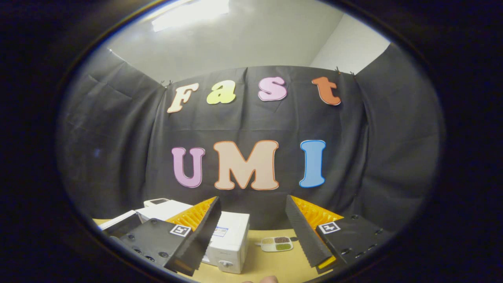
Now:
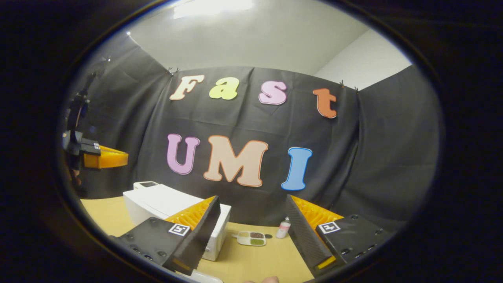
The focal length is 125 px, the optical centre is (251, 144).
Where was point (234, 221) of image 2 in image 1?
[255, 229]
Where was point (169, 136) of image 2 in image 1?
[173, 150]
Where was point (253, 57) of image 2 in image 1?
[243, 60]
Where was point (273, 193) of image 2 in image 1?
[293, 193]
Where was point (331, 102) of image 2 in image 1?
[332, 89]
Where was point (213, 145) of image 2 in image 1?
[220, 152]
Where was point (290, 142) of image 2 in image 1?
[301, 136]
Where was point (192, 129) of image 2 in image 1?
[195, 140]
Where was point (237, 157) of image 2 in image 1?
[247, 160]
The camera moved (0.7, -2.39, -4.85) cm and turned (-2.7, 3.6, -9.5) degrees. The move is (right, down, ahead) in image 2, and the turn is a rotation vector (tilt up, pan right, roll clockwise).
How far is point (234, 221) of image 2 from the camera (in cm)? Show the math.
Match in image 1: (255, 229)
Lens distortion: too large to triangulate
Depth by eye ≈ 66.7 cm
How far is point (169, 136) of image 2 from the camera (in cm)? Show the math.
Match in image 1: (173, 150)
Lens distortion: too large to triangulate
Depth by eye ≈ 72.1 cm
